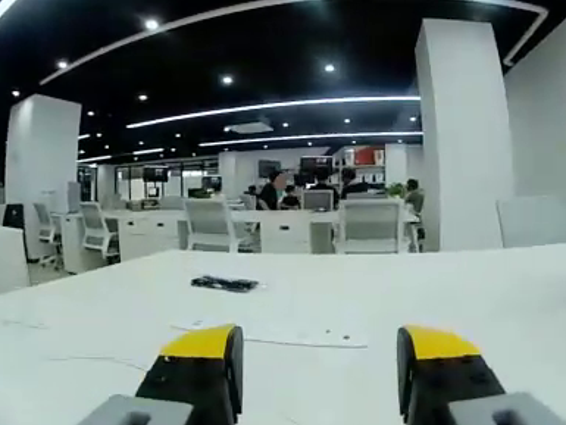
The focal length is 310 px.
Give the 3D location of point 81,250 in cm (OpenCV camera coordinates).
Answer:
(-235.4, 46.4, 305.8)

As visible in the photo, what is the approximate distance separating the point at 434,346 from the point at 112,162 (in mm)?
5994

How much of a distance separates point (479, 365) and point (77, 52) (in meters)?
4.564

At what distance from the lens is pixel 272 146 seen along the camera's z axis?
4.701 m

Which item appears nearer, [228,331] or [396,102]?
[228,331]

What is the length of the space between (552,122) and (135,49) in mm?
4657

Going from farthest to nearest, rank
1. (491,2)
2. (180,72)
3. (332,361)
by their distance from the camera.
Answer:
(180,72)
(491,2)
(332,361)

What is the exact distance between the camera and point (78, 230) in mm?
3071

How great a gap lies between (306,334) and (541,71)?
3.208 metres

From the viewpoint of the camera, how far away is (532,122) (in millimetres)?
2270

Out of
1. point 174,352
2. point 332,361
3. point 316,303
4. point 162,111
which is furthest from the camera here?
point 162,111

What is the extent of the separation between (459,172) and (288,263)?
78.78 inches

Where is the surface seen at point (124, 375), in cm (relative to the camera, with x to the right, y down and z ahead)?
(-18.7, 18.7, 28.9)

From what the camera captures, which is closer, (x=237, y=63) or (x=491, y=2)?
(x=491, y=2)

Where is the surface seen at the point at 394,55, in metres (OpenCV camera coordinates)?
(1.328, -1.928, 3.280)

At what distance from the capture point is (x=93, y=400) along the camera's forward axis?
0.230m

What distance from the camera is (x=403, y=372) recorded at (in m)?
0.084

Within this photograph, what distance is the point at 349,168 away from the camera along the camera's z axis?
14.592 ft

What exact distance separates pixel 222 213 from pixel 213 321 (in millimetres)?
2029

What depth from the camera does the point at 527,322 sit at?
346 millimetres

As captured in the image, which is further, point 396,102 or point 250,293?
point 396,102

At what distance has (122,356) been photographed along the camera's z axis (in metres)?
0.332

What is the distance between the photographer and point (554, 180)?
77.21 inches
